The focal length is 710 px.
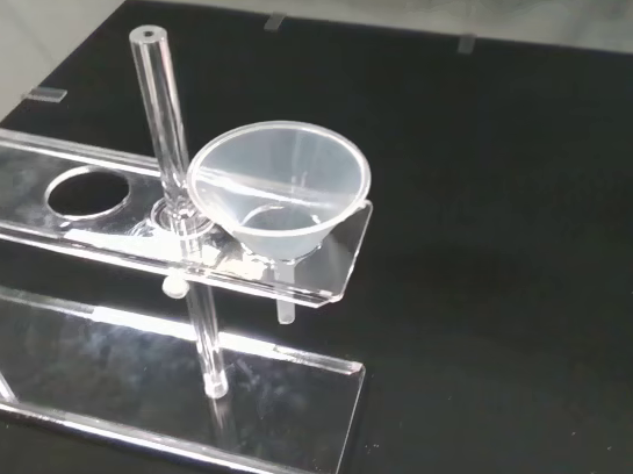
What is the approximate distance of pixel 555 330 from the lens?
552 millimetres

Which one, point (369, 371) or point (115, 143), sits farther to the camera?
point (115, 143)

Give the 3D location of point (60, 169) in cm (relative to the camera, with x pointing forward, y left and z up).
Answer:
(41.9, 14.9, 4.0)

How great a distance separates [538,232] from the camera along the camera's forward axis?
63.0cm

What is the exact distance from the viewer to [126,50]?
2.864ft

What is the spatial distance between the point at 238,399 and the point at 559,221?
33.1cm

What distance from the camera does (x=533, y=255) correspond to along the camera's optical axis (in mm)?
610

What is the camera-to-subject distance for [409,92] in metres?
0.797

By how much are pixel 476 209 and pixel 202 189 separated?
1.192ft

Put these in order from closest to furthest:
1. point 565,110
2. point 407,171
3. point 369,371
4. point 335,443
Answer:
point 335,443, point 369,371, point 407,171, point 565,110

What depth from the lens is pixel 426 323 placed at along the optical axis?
1.833 ft

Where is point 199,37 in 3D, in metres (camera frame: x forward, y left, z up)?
(0.894, 0.147, 0.251)

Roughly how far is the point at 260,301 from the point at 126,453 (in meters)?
0.156

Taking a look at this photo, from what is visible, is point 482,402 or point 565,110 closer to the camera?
point 482,402

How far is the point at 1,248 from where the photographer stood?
0.631 meters

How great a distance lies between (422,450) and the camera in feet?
1.579

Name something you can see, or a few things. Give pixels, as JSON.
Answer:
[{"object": "clear funnel", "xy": [279, 192]}, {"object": "transparent funnel stand", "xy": [96, 206]}]

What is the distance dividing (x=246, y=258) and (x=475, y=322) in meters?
0.256
